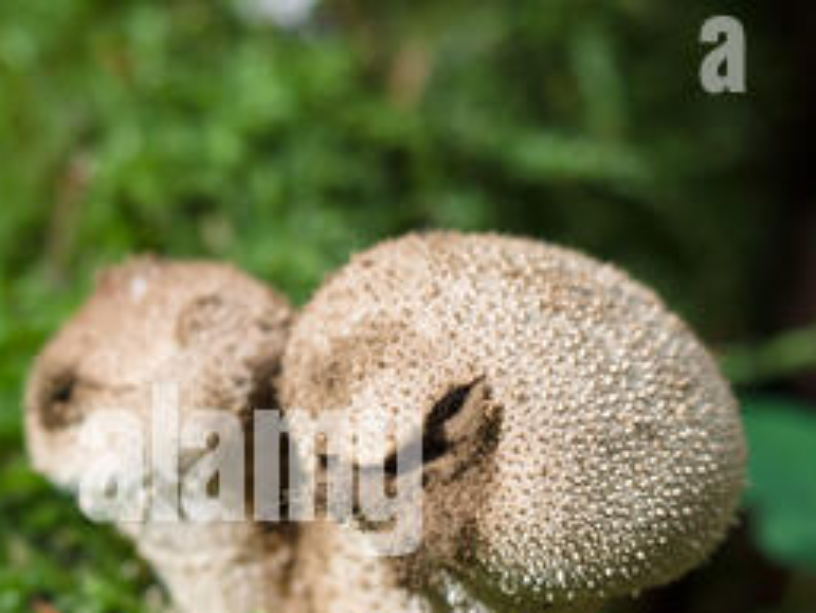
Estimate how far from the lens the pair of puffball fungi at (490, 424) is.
162 mm.
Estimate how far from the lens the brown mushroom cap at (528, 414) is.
160 mm.
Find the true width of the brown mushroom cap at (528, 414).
43 mm.
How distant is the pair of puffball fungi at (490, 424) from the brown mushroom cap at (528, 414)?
4 mm.
